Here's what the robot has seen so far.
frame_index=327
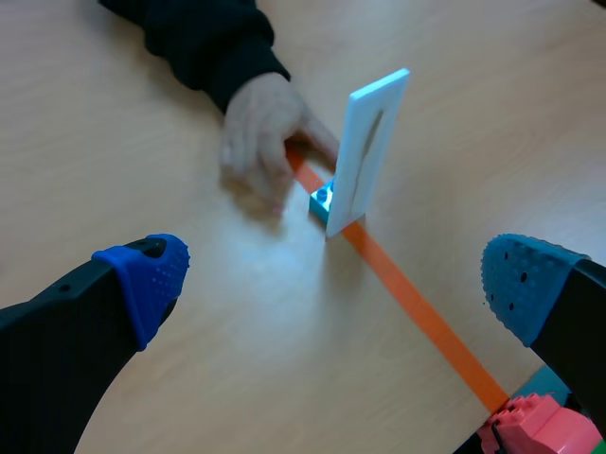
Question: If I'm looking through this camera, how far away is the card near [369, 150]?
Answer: 25.8 cm

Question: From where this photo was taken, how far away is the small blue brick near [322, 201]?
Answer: 31.6 cm

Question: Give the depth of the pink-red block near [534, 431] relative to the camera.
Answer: 22.8 cm

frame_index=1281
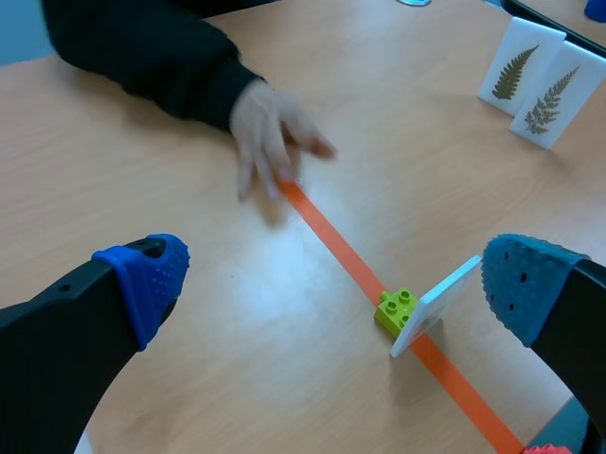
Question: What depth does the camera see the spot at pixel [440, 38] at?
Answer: 58.7 cm

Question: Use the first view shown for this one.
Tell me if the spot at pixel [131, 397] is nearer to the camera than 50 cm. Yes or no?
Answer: Yes

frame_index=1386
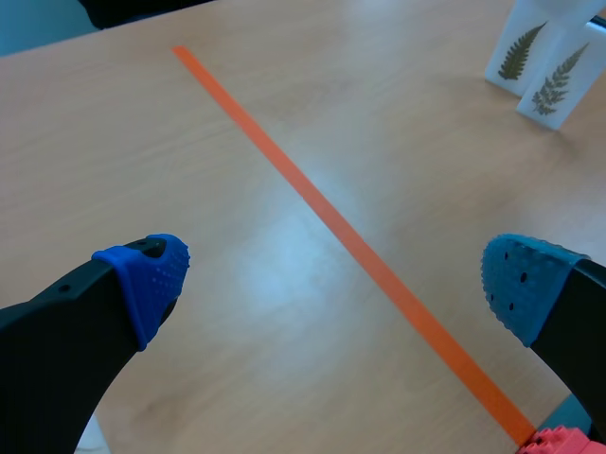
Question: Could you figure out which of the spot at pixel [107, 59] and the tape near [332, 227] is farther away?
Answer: The spot at pixel [107, 59]

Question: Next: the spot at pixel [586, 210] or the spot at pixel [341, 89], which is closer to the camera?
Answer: The spot at pixel [586, 210]

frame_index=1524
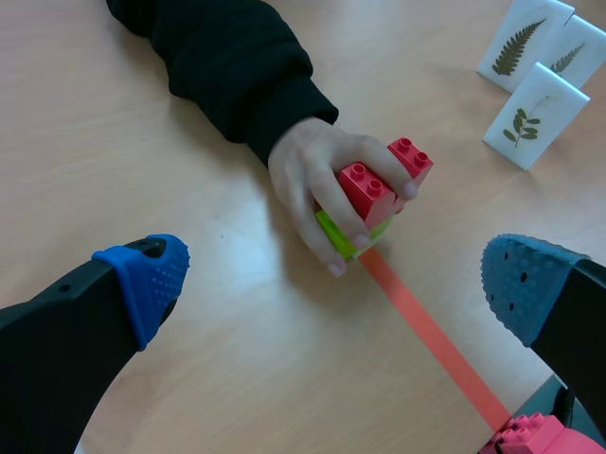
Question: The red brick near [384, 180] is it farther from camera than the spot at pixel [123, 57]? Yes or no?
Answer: No

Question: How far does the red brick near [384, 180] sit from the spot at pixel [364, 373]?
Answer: 14.2 cm

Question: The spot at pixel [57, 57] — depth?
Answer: 38.9 cm

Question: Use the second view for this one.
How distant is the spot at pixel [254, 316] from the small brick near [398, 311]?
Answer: 11.9 cm

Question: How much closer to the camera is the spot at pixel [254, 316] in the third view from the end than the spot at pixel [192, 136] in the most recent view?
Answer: 5.1 cm

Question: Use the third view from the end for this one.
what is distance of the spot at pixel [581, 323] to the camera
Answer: 8.0 cm

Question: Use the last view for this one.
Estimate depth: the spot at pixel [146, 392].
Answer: 24.6 cm

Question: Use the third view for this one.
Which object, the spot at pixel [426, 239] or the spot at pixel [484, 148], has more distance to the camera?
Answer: The spot at pixel [484, 148]

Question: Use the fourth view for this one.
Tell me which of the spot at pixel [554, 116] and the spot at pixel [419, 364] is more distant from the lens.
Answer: The spot at pixel [554, 116]

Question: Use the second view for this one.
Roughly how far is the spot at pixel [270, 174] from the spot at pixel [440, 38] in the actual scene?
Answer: 40.8 cm

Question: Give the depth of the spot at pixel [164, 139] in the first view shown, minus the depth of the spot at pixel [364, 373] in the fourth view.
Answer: 9.0 cm

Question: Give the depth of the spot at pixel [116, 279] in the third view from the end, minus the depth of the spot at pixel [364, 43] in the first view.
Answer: -37.7 cm

